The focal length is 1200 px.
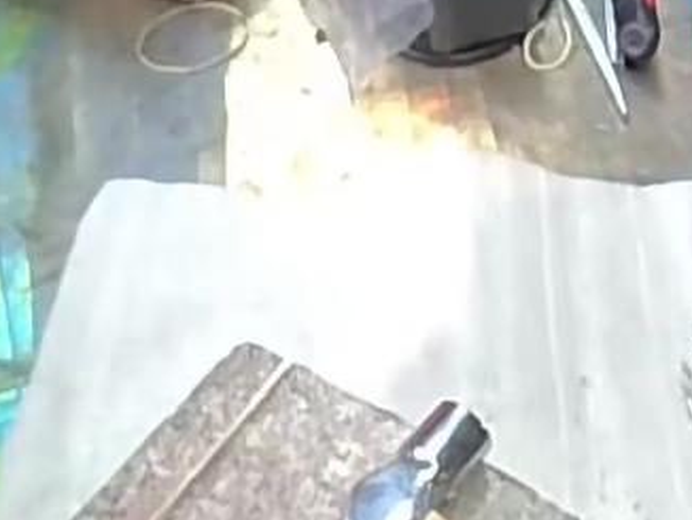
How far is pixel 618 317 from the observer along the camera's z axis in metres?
0.437

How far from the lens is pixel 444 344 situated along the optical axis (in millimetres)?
421

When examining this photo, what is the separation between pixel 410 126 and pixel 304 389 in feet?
0.581

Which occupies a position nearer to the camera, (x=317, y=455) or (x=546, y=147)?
(x=317, y=455)

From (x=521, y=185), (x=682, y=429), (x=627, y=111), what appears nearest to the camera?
(x=682, y=429)

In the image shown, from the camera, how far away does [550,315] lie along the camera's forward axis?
1.412 feet

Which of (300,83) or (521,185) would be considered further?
(300,83)

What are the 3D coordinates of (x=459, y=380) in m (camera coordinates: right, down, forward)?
(0.039, 0.041, 0.409)

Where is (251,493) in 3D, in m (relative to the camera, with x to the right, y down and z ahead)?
(-0.026, 0.065, 0.336)

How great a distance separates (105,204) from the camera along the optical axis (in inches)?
18.97

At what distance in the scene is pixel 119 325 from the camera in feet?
1.453

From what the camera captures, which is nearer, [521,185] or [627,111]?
[521,185]

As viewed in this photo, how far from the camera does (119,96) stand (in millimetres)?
527

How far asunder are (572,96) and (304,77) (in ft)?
0.387

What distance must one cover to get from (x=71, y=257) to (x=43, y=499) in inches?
4.03

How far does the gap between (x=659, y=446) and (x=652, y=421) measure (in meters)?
0.010

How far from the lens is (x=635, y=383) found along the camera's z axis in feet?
1.386

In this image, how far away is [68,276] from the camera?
45.9 centimetres

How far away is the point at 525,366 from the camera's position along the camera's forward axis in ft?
1.366

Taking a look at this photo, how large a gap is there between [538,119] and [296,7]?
0.129 metres

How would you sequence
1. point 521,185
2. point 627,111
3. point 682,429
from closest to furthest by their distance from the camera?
1. point 682,429
2. point 521,185
3. point 627,111

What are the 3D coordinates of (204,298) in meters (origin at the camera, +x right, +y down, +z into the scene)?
(-0.052, 0.014, 0.452)
